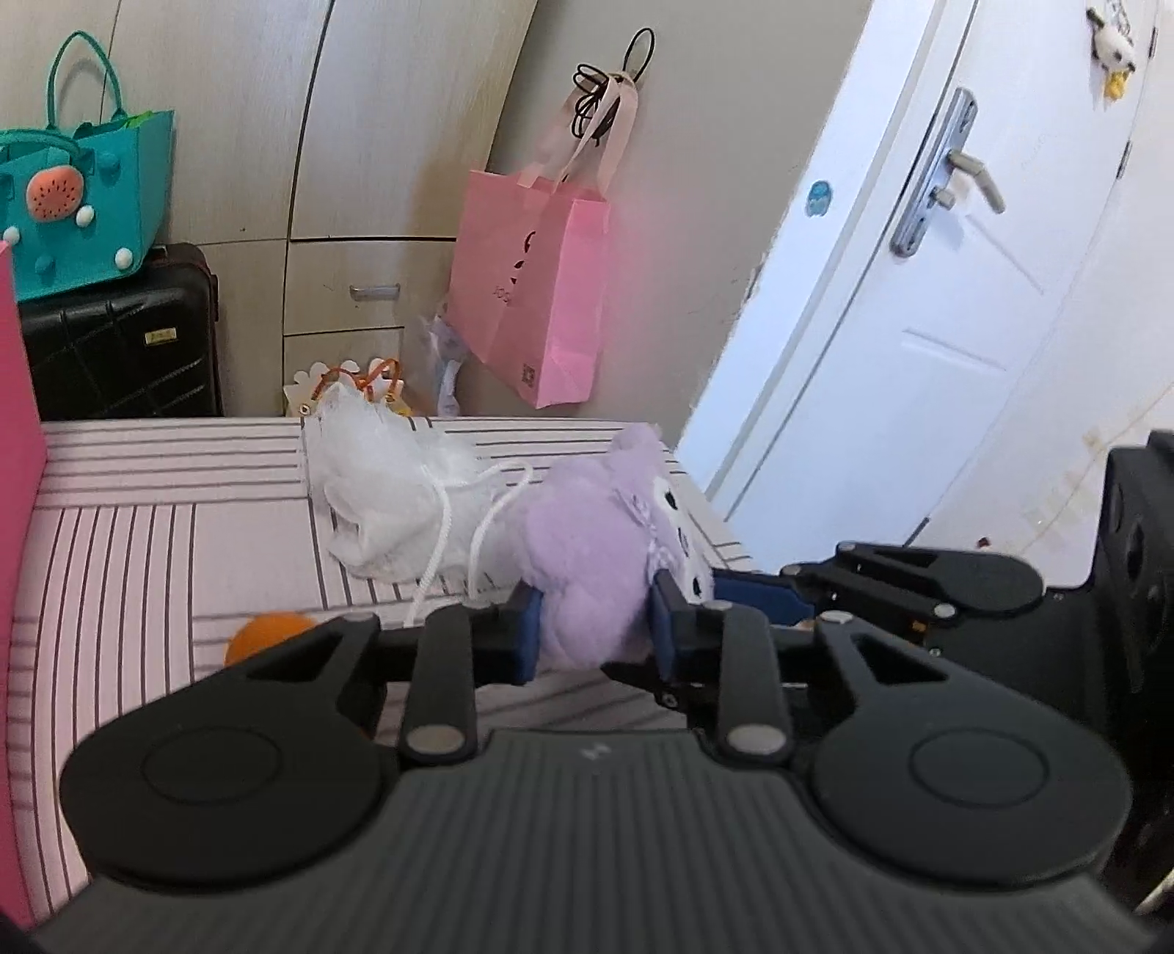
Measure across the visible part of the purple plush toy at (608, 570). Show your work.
Real span: about 6.0 cm
Edge pixels: (566, 460), (642, 656)
Apparent span = sqrt((642 - 566)^2 + (656 - 460)^2) = 210 px
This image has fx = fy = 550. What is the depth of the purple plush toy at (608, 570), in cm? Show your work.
Distance from the camera = focal length * real span / apparent span = 550 * 6.0 / 210 = 15.7 cm
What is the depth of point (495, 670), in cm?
10.4
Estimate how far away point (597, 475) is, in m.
0.159
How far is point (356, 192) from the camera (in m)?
0.797
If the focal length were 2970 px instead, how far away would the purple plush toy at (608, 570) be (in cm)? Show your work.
Distance from the camera = focal length * real span / apparent span = 2970 * 6.0 / 210 = 84.9 cm
